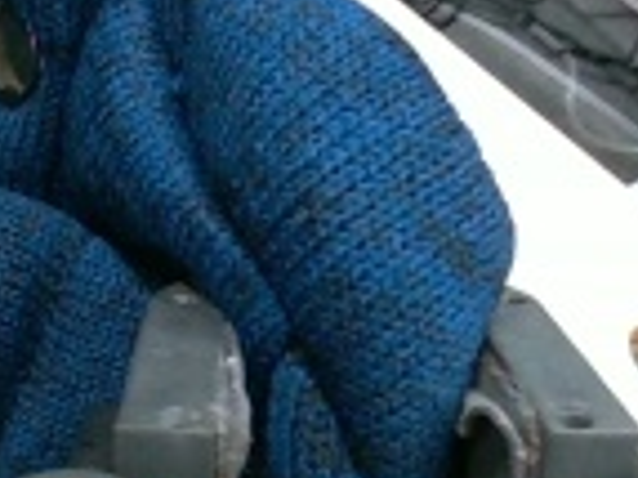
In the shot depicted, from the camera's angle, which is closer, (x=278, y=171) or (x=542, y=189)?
(x=278, y=171)

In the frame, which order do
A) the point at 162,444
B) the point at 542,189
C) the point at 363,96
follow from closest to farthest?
the point at 162,444 < the point at 363,96 < the point at 542,189

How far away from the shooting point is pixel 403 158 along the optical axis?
9.1 centimetres

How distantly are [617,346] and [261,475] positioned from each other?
32.0cm

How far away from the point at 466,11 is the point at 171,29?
2.150 meters

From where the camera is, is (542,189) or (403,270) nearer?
(403,270)

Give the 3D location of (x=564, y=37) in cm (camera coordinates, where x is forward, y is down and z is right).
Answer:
(226.6, -45.2, 55.1)

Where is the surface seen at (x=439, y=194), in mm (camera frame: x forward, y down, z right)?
(90, -4, 11)

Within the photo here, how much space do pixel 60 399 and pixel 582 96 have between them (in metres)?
2.103

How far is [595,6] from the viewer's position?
229.5 centimetres

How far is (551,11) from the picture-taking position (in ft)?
7.643

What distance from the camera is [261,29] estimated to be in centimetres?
9.4

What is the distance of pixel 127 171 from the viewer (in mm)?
96

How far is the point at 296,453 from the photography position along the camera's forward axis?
85mm

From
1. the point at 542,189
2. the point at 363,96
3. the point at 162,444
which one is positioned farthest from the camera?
the point at 542,189

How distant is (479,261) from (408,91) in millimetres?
18

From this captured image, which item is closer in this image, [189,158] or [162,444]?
[162,444]

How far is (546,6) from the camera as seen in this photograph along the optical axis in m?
2.333

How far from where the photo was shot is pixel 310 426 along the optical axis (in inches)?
3.36

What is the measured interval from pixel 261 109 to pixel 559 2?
7.791 ft

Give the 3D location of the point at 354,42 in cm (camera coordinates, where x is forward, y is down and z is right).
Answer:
(9.5, -1.9, 0.3)

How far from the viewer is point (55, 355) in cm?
10.0

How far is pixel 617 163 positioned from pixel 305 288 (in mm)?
1948
